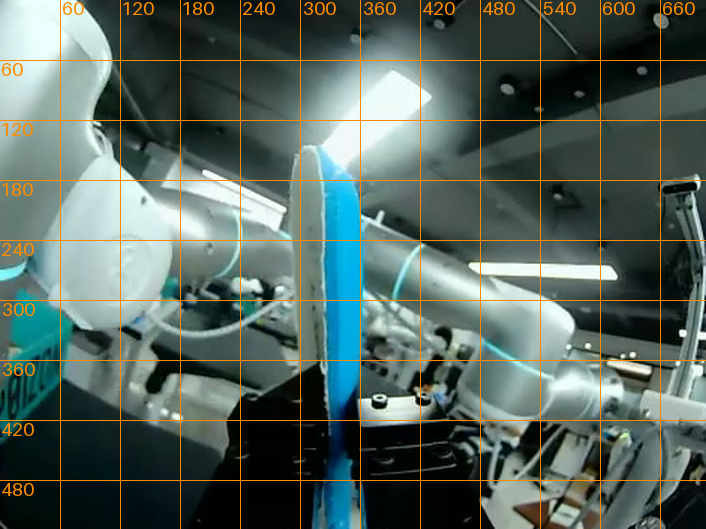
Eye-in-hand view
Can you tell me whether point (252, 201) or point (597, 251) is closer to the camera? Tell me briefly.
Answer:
For point (252, 201) versus point (597, 251), closer to the camera is point (597, 251).
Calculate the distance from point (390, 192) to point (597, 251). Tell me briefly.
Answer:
distance from point (390, 192) to point (597, 251) is roughly 291 cm
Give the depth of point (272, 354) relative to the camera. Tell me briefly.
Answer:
The camera sees point (272, 354) at a depth of 202 cm.
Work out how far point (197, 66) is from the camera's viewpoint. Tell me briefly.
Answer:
From the viewpoint of this photo, point (197, 66) is 280 cm away.
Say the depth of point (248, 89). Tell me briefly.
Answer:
The depth of point (248, 89) is 298 cm.
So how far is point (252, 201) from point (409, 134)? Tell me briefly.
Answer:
The distance from point (252, 201) to point (409, 134) is 292 cm.
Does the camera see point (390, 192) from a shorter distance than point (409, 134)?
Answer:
no
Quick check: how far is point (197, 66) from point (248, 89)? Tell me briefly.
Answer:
From point (197, 66) to point (248, 89) it is 74 cm.
